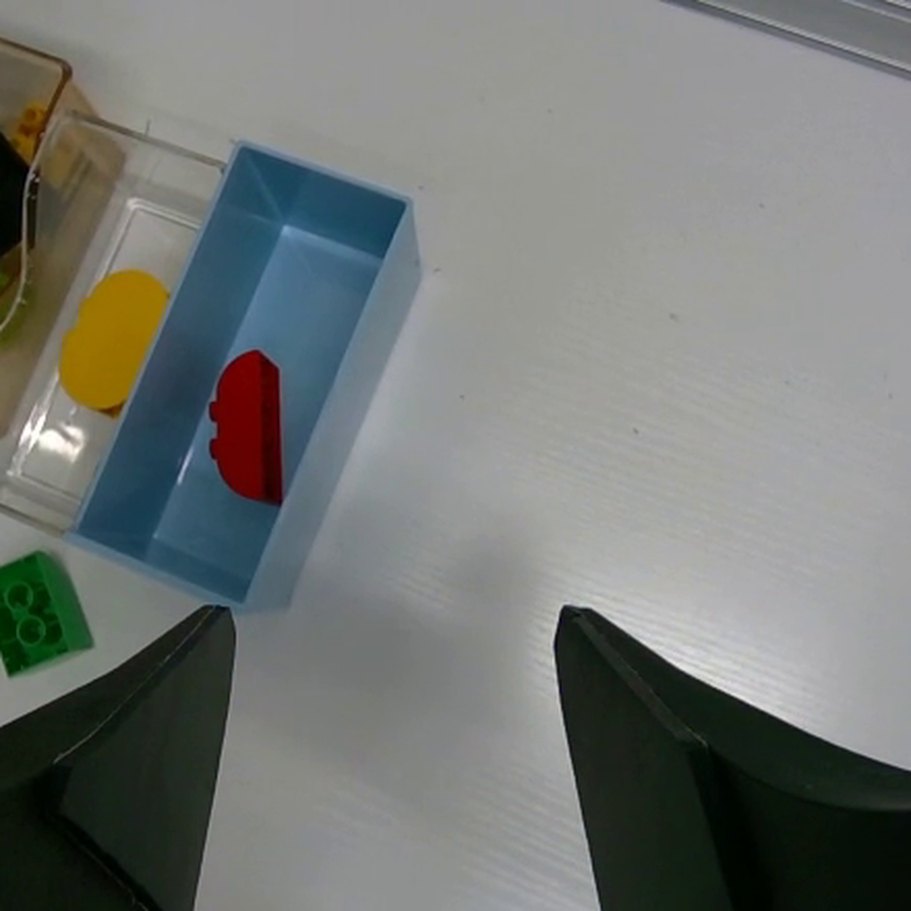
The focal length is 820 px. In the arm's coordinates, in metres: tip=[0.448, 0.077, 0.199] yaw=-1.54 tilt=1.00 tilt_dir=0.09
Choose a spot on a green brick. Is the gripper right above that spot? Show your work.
Green brick: pixel (32, 605)
Where the gripper would land: (443, 625)
Gap right in the picture ≈ -0.179 m
Gap up in the picture ≈ 0.010 m
Picture right, in the arm's axes = (cos(yaw), sin(yaw)) = (cos(-1.54), sin(-1.54)) = (0.031, -1.000)
Picture up, in the arm's axes = (-sin(yaw), cos(yaw)) = (1.000, 0.031)
Move = gap right * picture right + gap up * picture up = -0.179 * (0.031, -1.000) + 0.010 * (1.000, 0.031) = (0.004, 0.179) m
Target = tip + move = (0.448, 0.077) + (0.004, 0.179) = (0.452, 0.256) m
Length of the move = sqrt(0.004^2 + 0.179^2) = 0.179 m
Lined up (within 0.02 m)? 0.179 >= 0.02, so no
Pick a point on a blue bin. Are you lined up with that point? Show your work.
Blue bin: pixel (303, 270)
Where the gripper would land: (443, 625)
Gap right in the picture ≈ -0.062 m
Gap up in the picture ≈ 0.162 m
Picture right, in the arm's axes = (cos(yaw), sin(yaw)) = (cos(-1.54), sin(-1.54)) = (0.031, -1.000)
Picture up, in the arm's axes = (-sin(yaw), cos(yaw)) = (1.000, 0.031)
Move = gap right * picture right + gap up * picture up = -0.062 * (0.031, -1.000) + 0.162 * (1.000, 0.031) = (0.160, 0.067) m
Target = tip + move = (0.448, 0.077) + (0.160, 0.067) = (0.608, 0.144) m
Length of the move = sqrt(0.160^2 + 0.067^2) = 0.173 m
Lined up (within 0.02 m)? 0.173 >= 0.02, so no
